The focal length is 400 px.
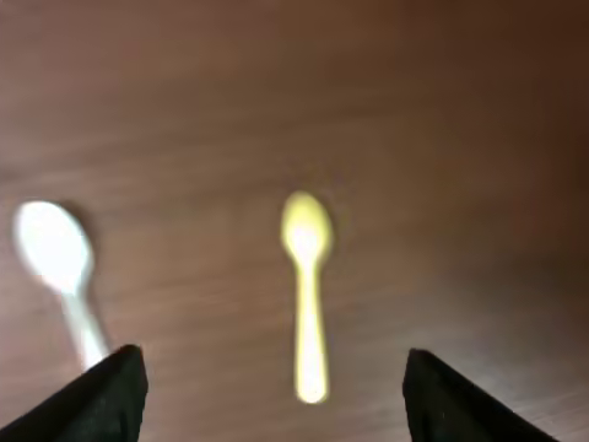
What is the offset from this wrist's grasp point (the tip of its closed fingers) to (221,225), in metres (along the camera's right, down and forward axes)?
(-0.050, -0.031, 0.204)

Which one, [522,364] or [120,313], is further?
[522,364]

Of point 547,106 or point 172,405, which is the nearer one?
point 172,405

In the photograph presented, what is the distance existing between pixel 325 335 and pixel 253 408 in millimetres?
78

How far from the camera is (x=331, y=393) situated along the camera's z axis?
31.1 cm

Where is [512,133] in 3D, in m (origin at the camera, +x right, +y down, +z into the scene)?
(0.178, -0.072, 0.333)

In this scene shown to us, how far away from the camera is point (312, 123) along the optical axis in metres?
0.31

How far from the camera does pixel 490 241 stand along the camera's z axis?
33.0cm

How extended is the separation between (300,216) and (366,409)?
0.16 m

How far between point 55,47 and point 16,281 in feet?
0.57

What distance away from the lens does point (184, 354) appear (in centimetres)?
29.5

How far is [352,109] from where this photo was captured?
1.029 feet

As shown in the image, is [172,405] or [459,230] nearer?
[172,405]

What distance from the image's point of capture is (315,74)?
1.015ft

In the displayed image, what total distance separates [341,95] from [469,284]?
0.18 meters

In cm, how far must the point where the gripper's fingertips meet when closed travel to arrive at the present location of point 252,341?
21.7

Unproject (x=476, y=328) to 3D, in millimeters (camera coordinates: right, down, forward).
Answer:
(147, 87, 328)

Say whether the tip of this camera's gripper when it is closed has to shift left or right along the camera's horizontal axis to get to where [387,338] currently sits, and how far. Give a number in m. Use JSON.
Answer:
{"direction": "right", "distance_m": 0.078}

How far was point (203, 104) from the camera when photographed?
297 millimetres

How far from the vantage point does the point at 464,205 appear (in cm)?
32.7

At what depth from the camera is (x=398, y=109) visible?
0.32 m

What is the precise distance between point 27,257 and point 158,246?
9.4 cm

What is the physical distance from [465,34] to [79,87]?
1.001ft

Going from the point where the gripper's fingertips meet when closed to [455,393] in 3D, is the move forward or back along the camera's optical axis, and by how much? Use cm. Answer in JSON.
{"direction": "back", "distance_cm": 2.3}

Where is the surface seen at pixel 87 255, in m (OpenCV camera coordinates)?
(-0.151, 0.026, 0.282)
